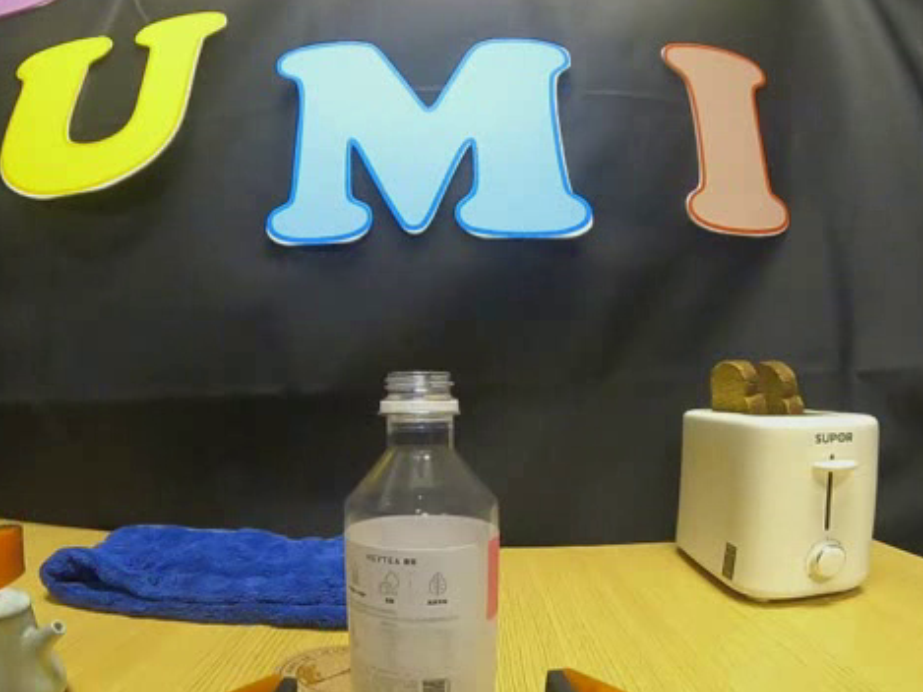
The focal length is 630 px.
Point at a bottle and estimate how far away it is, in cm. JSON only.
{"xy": [418, 510], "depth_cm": 21.0}
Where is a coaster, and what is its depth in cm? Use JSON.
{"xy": [321, 667], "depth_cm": 36.0}
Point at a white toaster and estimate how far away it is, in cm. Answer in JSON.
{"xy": [776, 484], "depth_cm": 41.0}
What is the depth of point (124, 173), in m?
0.680
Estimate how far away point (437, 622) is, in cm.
20.6
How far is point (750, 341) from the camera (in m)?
0.638
